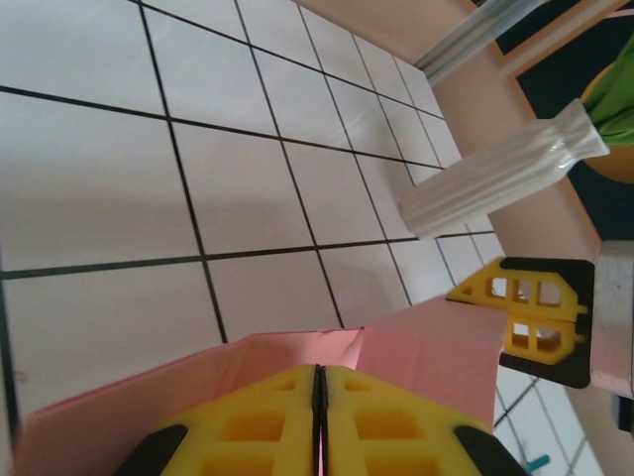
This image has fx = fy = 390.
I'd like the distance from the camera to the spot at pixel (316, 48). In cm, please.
44.1 cm

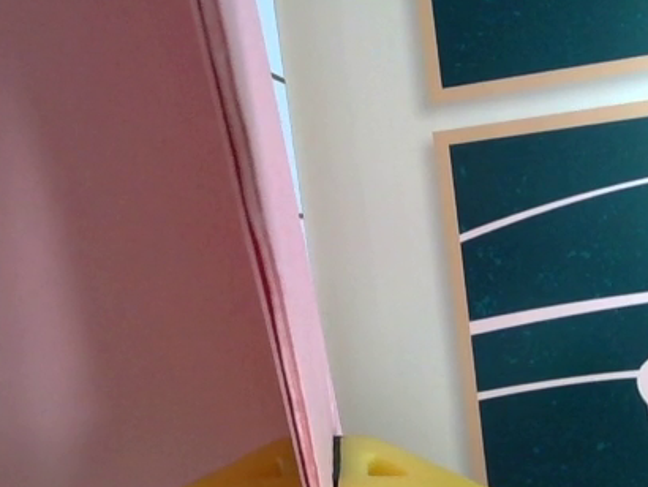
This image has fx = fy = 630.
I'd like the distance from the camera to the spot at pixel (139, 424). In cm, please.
11.4 cm

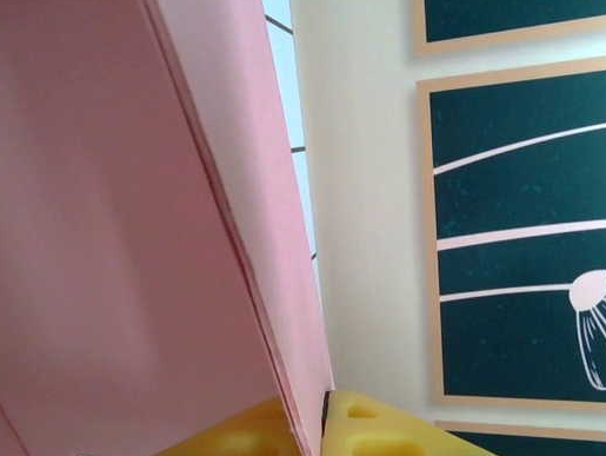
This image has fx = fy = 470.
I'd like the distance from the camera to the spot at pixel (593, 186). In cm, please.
40.5 cm

